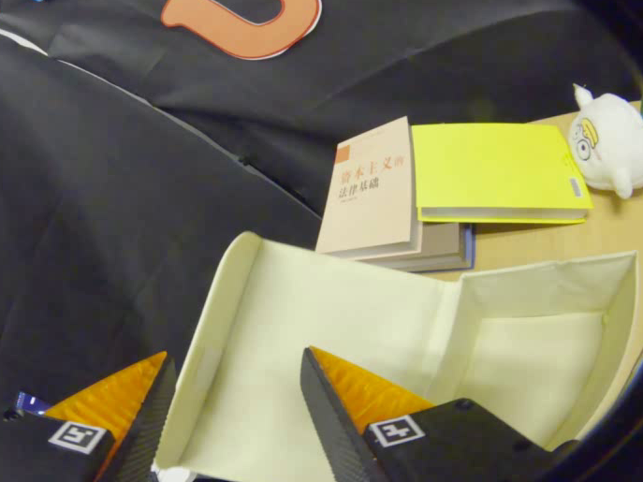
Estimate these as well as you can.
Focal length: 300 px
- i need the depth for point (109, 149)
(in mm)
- Around 559 mm.
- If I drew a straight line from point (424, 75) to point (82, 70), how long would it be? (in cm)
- I get 83.5 cm.
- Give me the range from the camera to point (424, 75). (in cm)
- Roughly 47.0 cm from the viewpoint.
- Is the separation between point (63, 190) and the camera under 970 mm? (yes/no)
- Yes.
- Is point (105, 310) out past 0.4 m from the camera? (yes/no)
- Yes.
